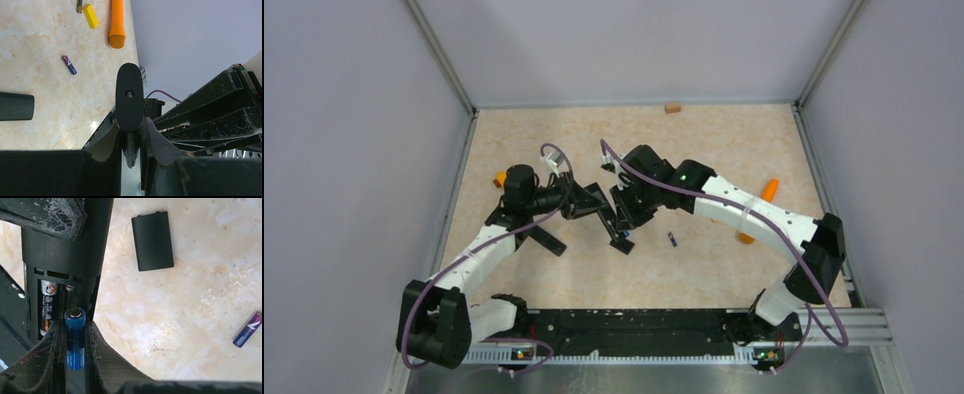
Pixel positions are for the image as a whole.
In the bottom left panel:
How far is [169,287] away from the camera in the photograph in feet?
1.047

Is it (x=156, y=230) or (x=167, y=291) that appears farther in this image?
(x=167, y=291)

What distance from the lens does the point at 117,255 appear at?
1.040ft

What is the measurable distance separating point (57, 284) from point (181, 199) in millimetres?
207

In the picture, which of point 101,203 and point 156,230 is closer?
point 101,203

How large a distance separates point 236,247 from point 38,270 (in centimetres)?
23.2

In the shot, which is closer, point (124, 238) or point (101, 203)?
point (101, 203)

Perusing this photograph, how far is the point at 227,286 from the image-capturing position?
30.8cm

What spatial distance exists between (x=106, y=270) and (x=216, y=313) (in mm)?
136

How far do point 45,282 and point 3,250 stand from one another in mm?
262

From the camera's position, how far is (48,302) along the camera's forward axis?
0.432 ft

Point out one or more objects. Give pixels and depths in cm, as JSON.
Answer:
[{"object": "slim blue battery", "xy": [74, 350], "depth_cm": 13.1}, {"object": "long black plastic remote control", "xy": [65, 253], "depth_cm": 11.2}]

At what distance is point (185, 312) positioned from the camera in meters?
0.325

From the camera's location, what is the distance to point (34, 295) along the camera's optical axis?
0.426 feet

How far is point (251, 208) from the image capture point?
0.280m

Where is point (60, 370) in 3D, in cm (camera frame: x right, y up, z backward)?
(-2.4, -2.6, -8.8)

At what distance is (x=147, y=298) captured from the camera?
328 millimetres

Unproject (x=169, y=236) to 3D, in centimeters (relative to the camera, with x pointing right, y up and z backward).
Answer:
(4.1, 6.5, -29.6)
